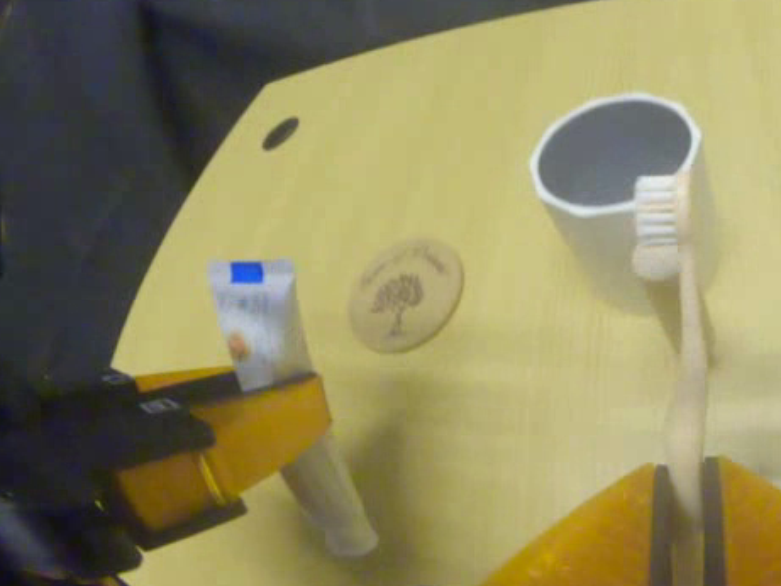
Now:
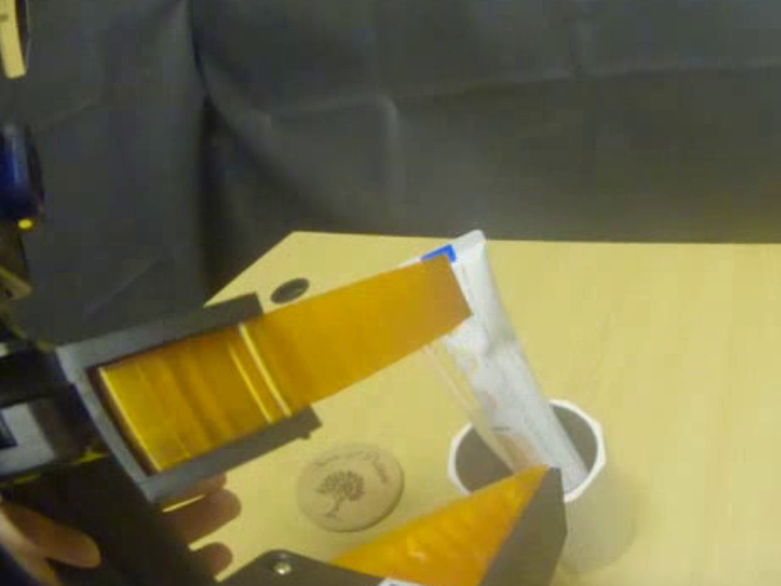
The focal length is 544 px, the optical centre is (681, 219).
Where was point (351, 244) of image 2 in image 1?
[332, 72]
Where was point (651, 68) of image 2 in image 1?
out of view
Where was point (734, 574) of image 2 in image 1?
out of view
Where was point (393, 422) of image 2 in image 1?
[433, 206]
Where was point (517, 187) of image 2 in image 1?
out of view
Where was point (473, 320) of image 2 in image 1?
moved
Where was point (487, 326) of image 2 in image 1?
moved
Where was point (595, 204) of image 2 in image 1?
out of view
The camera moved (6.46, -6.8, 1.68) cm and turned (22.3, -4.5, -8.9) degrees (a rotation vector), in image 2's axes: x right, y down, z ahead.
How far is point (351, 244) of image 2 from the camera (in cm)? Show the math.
In image 1: (332, 72)
Lens distortion: too large to triangulate
Estimated depth ≈ 64.5 cm
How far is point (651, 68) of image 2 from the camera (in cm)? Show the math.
In image 1: out of view, so can't triangulate
Estimated depth ≈ 55.7 cm
